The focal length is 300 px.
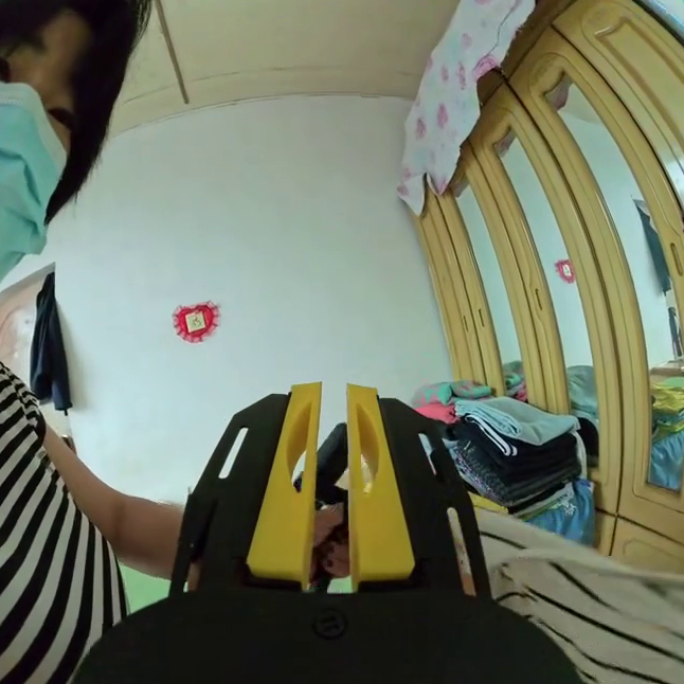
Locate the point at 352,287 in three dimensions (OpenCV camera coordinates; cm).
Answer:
(10.4, -56.3, 306.5)

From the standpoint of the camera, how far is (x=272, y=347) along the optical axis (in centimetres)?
291.3

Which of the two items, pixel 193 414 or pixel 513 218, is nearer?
pixel 513 218

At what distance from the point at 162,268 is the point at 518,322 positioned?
336.7 cm

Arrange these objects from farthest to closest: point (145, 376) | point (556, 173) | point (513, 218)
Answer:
point (145, 376)
point (513, 218)
point (556, 173)

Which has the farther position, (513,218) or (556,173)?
(513,218)

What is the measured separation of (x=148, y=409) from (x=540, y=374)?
3.639 m

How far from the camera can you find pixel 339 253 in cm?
306.6

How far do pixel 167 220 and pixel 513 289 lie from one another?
338.8 cm

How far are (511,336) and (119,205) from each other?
169.77 inches

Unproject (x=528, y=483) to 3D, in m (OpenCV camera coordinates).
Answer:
(1.189, 0.827, 1.507)

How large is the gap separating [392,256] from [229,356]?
197.8cm

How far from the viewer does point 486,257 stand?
2.389m

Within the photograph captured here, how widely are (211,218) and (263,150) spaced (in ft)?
3.291

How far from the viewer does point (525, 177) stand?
1773 millimetres

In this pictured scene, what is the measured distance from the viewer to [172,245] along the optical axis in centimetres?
282.5

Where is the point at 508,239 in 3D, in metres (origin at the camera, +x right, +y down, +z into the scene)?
(1.244, -0.810, 2.022)

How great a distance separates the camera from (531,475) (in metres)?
1.524

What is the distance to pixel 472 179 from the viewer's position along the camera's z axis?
7.119 feet

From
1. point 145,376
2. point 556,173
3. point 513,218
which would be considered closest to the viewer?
point 556,173

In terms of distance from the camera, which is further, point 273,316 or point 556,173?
point 273,316

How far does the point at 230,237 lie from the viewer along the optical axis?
2919mm

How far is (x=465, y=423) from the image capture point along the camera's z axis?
199.5 centimetres
